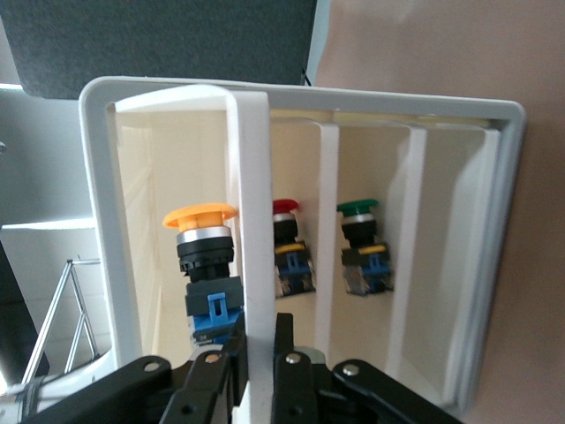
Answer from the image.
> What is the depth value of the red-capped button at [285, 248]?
26.8 cm.
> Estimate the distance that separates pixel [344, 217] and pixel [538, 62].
17.9 cm.
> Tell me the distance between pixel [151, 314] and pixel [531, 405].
29.9 cm.
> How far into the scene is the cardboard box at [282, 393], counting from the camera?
No cardboard box in this image.
